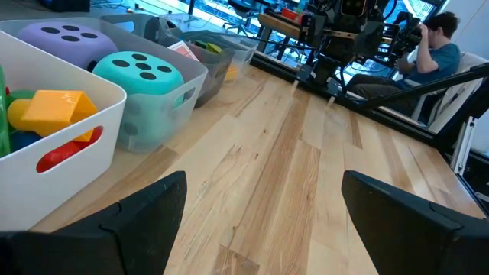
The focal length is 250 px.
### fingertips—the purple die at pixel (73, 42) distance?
27.6 centimetres from the fingertips.

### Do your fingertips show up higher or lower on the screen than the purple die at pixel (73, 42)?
The fingertips are lower in the image.

